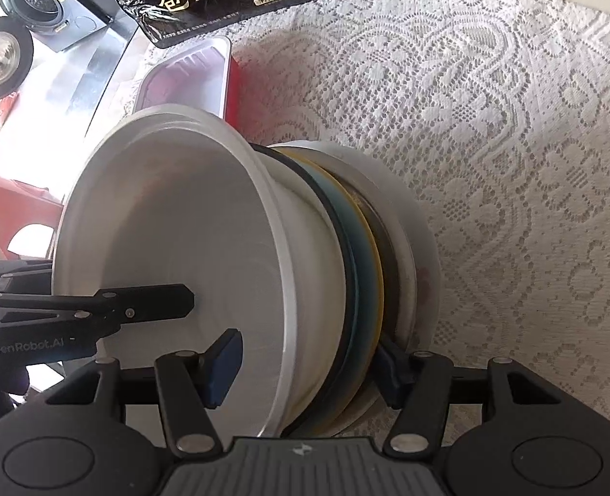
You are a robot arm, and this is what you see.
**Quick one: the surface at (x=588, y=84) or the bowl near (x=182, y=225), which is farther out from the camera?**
The surface at (x=588, y=84) lies farther out.

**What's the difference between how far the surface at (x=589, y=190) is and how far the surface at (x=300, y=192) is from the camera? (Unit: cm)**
by 7.7 cm

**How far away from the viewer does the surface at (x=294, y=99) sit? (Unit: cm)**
29.3 cm, roughly.

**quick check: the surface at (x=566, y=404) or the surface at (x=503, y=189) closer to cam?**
The surface at (x=566, y=404) is in front.

